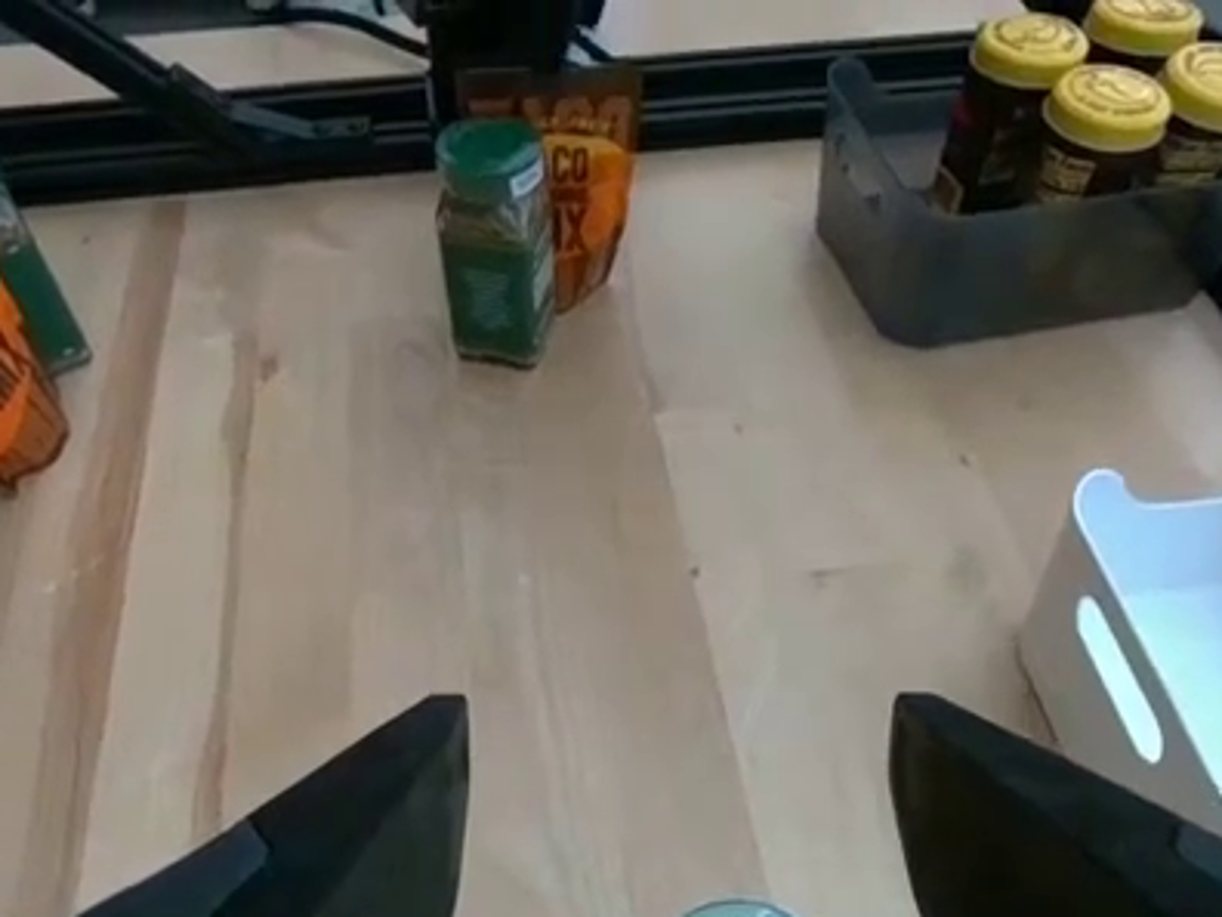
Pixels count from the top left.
Scanning sideways across the image, starting from which edge, right or left, would the dark grey tray at 1029,267 turn up sooner? right
Which side should I shove the dark grey tray at 1029,267 from, right or left, so it slides out of the frame across the more distant side edge? right
